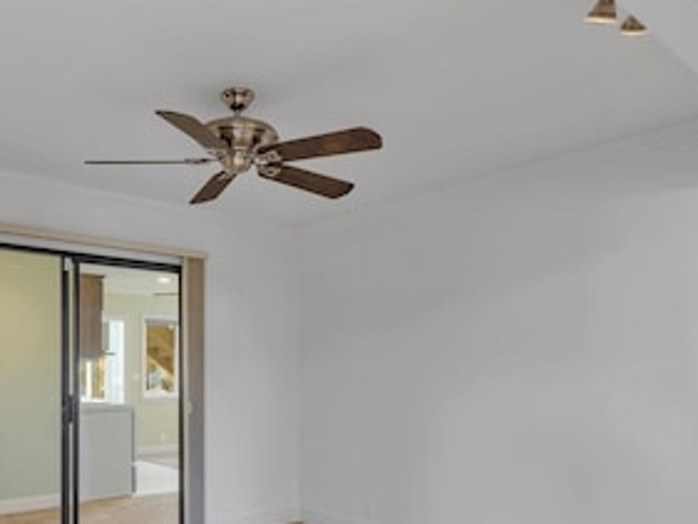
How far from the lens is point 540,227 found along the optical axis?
4.22 metres

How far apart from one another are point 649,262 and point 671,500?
4.06 ft

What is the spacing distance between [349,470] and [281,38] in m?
3.45

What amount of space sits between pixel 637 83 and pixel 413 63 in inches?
40.4

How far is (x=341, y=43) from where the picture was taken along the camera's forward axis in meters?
2.62

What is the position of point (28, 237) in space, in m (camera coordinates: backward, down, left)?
(-3.81, -0.16, 2.03)

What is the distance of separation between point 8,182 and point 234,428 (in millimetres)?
2460

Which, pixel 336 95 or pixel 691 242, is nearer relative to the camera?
pixel 336 95

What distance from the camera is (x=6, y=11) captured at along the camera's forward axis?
218cm

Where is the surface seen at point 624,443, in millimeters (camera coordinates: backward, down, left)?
(-3696, 1010, -1432)

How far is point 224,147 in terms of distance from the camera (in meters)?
2.82

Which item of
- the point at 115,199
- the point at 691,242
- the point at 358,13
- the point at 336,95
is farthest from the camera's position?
the point at 115,199

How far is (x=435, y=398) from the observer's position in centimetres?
450

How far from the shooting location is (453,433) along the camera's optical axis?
4.38 m

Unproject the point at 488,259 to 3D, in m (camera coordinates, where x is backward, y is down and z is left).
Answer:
(-4.42, 0.03, -0.83)

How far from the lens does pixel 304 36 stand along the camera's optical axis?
2.53 m

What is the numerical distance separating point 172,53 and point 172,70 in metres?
0.14

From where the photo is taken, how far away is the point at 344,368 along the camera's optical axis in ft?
16.8

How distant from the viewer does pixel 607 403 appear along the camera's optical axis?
12.4 feet

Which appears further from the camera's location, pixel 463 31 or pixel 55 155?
pixel 55 155

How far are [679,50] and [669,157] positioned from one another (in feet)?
5.97

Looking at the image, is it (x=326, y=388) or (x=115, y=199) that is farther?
(x=326, y=388)

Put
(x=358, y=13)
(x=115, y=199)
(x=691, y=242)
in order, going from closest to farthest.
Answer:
(x=358, y=13), (x=691, y=242), (x=115, y=199)
